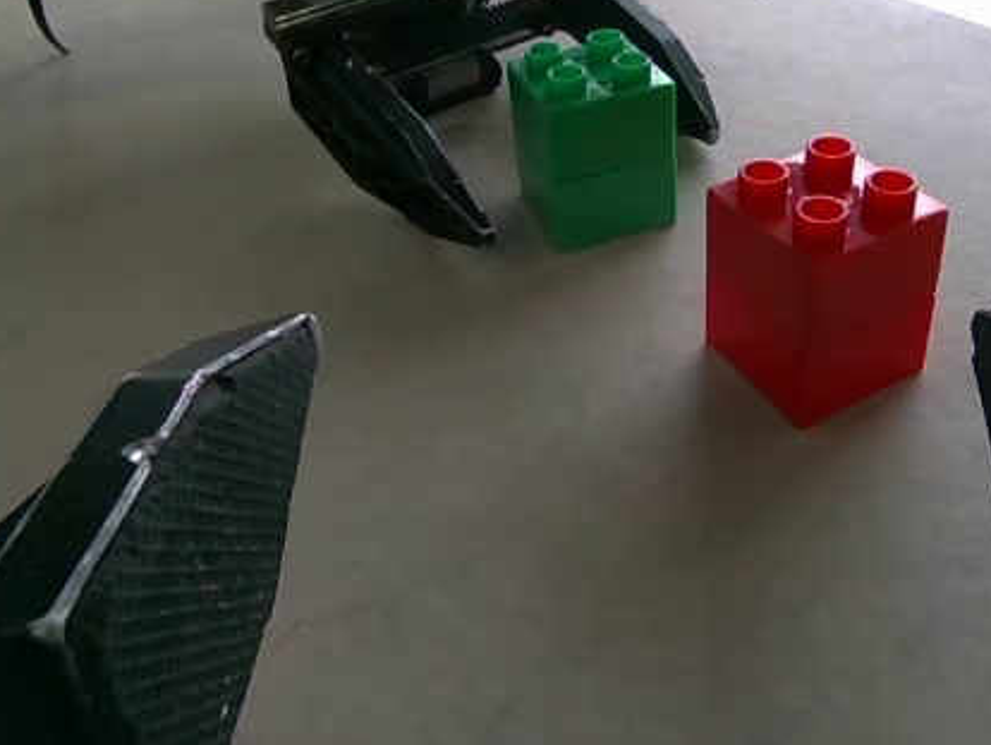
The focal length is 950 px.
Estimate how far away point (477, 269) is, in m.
0.223
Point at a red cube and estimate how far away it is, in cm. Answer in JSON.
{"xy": [824, 240], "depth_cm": 15.9}
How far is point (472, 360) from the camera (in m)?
0.196
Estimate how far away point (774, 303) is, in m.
0.170
